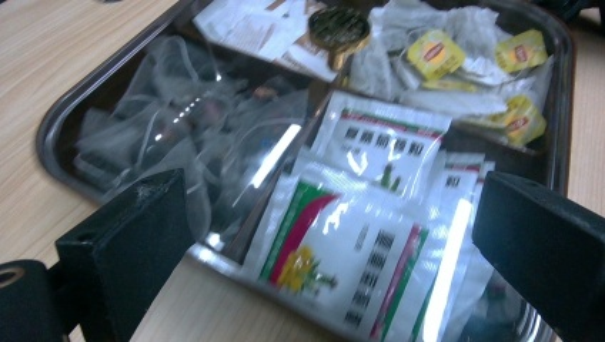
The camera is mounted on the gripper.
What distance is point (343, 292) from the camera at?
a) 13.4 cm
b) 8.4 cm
a)
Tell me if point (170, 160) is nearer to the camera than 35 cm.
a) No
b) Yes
b)
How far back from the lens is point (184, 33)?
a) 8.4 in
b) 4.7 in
a)
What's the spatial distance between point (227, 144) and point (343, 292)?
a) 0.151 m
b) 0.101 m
b)
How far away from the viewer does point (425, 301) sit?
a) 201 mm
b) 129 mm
b)
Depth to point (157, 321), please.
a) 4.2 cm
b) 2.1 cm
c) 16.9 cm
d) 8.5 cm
c)
